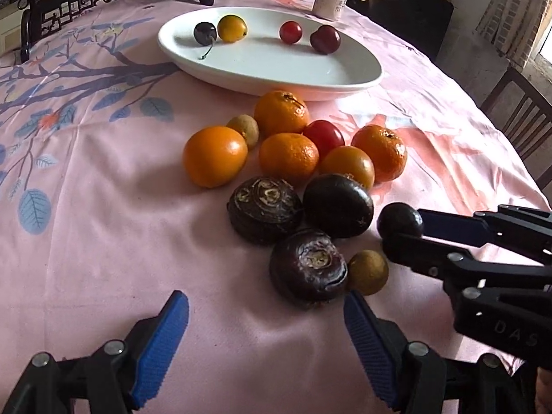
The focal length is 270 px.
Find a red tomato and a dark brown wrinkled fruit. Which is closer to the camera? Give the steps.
Red tomato: at (323, 134), depth ≈ 17.8 cm
Dark brown wrinkled fruit: at (308, 270), depth ≈ 12.8 cm
Depths: 12.8 < 17.8
Closer: dark brown wrinkled fruit
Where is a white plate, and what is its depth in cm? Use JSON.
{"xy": [256, 66], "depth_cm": 25.6}
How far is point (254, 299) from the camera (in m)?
0.13
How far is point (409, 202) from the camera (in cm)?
19.0
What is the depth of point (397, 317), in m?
0.14
